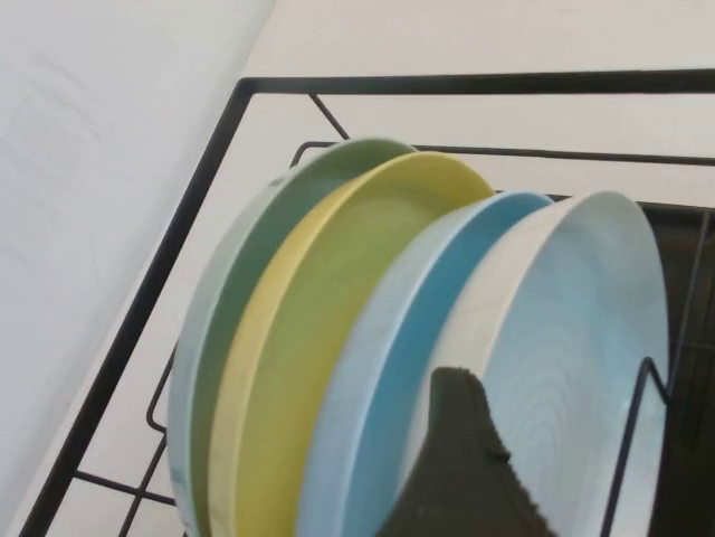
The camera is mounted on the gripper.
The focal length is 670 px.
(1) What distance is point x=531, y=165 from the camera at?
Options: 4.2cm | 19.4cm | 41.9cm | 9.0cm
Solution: 41.9cm
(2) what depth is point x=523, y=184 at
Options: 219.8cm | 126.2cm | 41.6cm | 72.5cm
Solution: 41.6cm
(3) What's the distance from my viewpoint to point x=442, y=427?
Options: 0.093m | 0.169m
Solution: 0.093m
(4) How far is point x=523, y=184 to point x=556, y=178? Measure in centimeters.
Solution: 2.0cm
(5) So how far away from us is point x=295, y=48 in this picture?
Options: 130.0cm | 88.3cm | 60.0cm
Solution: 60.0cm
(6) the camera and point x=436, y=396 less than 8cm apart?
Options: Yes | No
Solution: No
